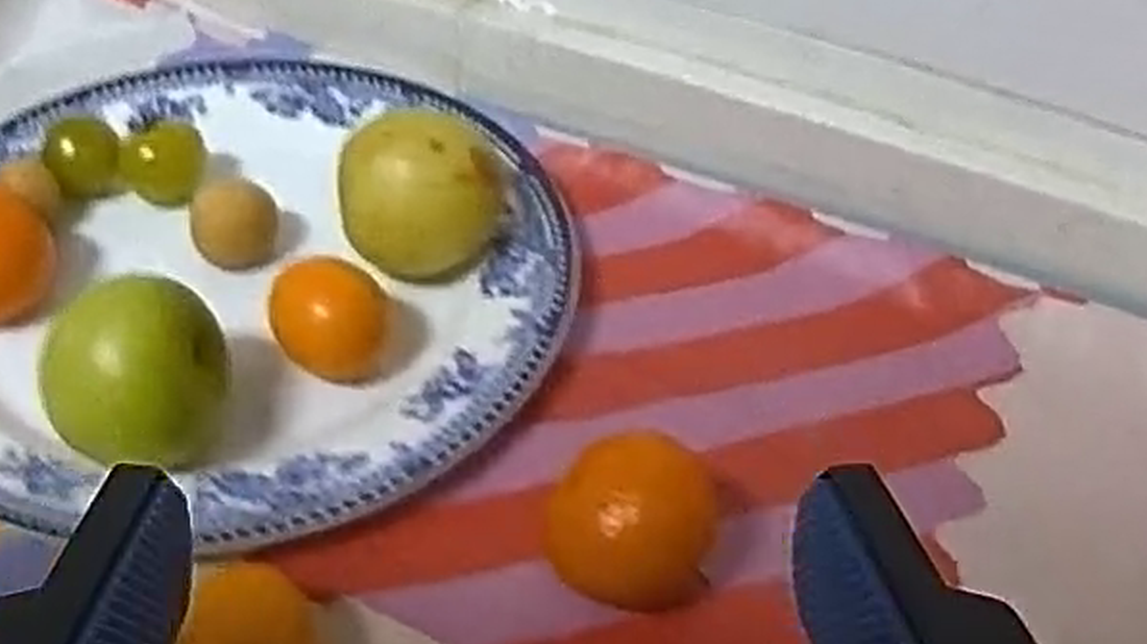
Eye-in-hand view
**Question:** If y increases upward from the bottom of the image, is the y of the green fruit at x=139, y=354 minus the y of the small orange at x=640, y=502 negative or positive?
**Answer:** positive

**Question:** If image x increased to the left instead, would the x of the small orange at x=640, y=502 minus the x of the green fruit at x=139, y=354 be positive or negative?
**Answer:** negative

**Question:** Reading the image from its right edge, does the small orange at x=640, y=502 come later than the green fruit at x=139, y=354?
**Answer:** no

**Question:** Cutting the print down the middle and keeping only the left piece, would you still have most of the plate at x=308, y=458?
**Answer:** yes

